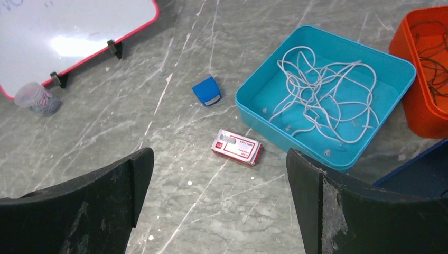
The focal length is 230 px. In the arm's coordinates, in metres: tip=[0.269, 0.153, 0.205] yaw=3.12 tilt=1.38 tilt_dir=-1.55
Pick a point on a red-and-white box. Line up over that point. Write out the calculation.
Red-and-white box: pixel (235, 146)
Where the gripper would land: (257, 207)
Gap right in the picture ≈ -0.025 m
Gap up in the picture ≈ 0.087 m
Picture right, in the arm's axes = (cos(yaw), sin(yaw)) = (cos(3.12), sin(3.12)) = (-1.000, 0.022)
Picture up, in the arm's axes = (-sin(yaw), cos(yaw)) = (-0.022, -1.000)
Move = gap right · picture right + gap up · picture up = -0.025 · (-1.000, 0.022) + 0.087 · (-0.022, -1.000) = (0.023, -0.088) m
New position = tip + move = (0.269, 0.153) + (0.023, -0.088) = (0.292, 0.065) m
Distance to move = √(0.023² + (-0.088)²) = 0.091 m
Already lined up (within 0.02 m)? 0.091 ≥ 0.02, so no
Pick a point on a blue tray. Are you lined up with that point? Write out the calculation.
Blue tray: pixel (260, 93)
Where the gripper would land: (257, 207)
Gap right in the picture ≈ 0.018 m
Gap up in the picture ≈ 0.187 m
Picture right, in the arm's axes = (cos(yaw), sin(yaw)) = (cos(3.12), sin(3.12)) = (-1.000, 0.022)
Picture up, in the arm's axes = (-sin(yaw), cos(yaw)) = (-0.022, -1.000)
Move = gap right · picture right + gap up · picture up = 0.018 · (-1.000, 0.022) + 0.187 · (-0.022, -1.000) = (-0.022, -0.187) m
New position = tip + move = (0.269, 0.153) + (-0.022, -0.187) = (0.247, -0.034) m
Distance to move = √((-0.022)² + (-0.187)²) = 0.188 m
Lined up (within 0.02 m)? 0.188 ≥ 0.02, so no
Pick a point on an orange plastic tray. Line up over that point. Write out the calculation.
Orange plastic tray: pixel (427, 115)
Where the gripper would land: (257, 207)
Gap right in the picture ≈ 0.222 m
Gap up in the picture ≈ 0.093 m
Picture right, in the arm's axes = (cos(yaw), sin(yaw)) = (cos(3.12), sin(3.12)) = (-1.000, 0.022)
Picture up, in the arm's axes = (-sin(yaw), cos(yaw)) = (-0.022, -1.000)
Move = gap right · picture right + gap up · picture up = 0.222 · (-1.000, 0.022) + 0.093 · (-0.022, -1.000) = (-0.224, -0.088) m
New position = tip + move = (0.269, 0.153) + (-0.224, -0.088) = (0.045, 0.065) m
Distance to move = √((-0.224)² + (-0.088)²) = 0.241 m
Already lined up (within 0.02 m)? 0.241 ≥ 0.02, so no
